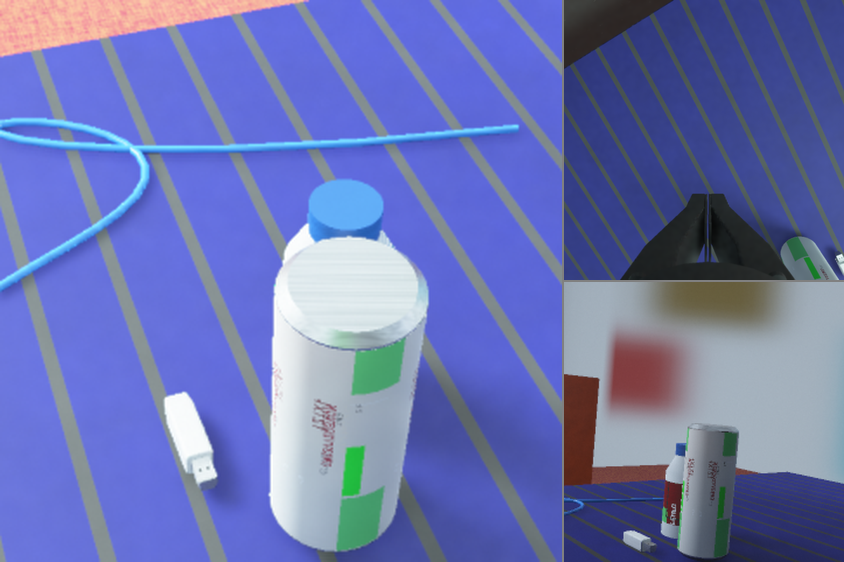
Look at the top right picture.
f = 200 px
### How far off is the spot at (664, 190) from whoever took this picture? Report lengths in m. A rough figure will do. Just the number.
0.30

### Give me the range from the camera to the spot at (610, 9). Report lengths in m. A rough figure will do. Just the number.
0.34

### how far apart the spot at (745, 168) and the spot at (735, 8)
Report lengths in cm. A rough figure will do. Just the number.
20

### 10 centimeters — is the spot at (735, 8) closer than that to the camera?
no

